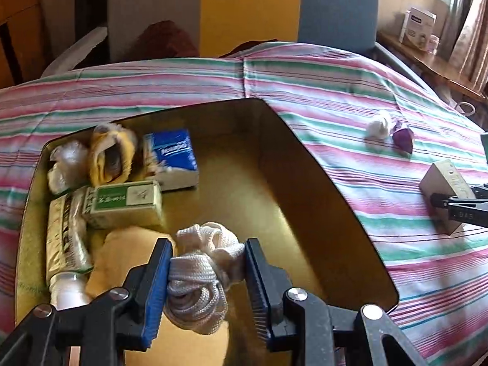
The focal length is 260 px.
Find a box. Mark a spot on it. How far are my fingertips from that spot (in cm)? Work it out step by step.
Where the fingertips would meet: at (206, 243), depth: about 13.1 cm
Box: at (169, 161), depth: about 25.6 cm
Ahead = object depth - fingertip depth = 25.6 - 13.1 = 12.5 cm
Right of the fingertips: about -3.7 cm
Down from the fingertips: about -5.0 cm
Distance = sqrt(ahead^2 + right^2 + down^2) = sqrt(12.5^2 + (-3.7)^2 + (-5.0)^2) = 14.0 cm
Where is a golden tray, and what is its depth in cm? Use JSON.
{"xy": [262, 185], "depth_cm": 28.1}
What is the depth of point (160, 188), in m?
0.255
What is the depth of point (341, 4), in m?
0.745
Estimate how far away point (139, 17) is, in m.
0.839
